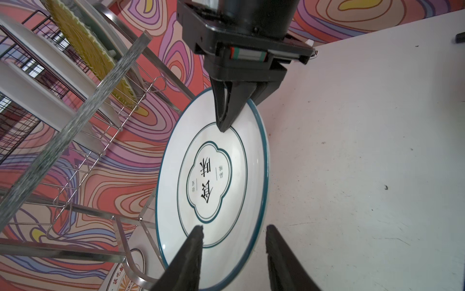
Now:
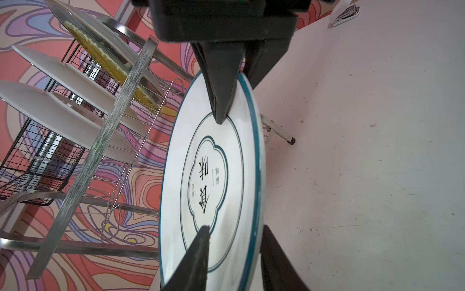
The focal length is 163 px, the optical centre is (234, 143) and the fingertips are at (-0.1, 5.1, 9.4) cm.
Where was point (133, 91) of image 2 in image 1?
[120, 78]
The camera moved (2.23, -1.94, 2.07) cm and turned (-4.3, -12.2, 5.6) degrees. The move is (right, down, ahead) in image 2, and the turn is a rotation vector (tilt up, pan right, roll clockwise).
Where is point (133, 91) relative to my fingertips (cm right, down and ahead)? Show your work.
In image 1: (120, 78)
Lens distortion: small
Corrected for the turn = (120, 78) rotated by (4.3, 12.2, -5.6) degrees = (158, 81)
Parallax in x = 158 − 133 = 25 px
Pixels from centre = 158 − 234 = -76 px
Depth = (focal length × move right − pixels from centre × move ahead) / parallax = (163 × 2.23 − (-76) × 2.07) / 25 = (363.49 − (-157.32)) / 25 = 520.81 / 25 = 20.8 cm
Right of the camera ≈ -12.9 cm
Down from the camera ≈ -6.2 cm
Offset = (right, down, depth) − fingertips = (-12.9, -6.2, 20.8) − (-0.1, 5.1, 9.4) = (-12.8, -11.3, 11.4) cm
Between the fingers? no
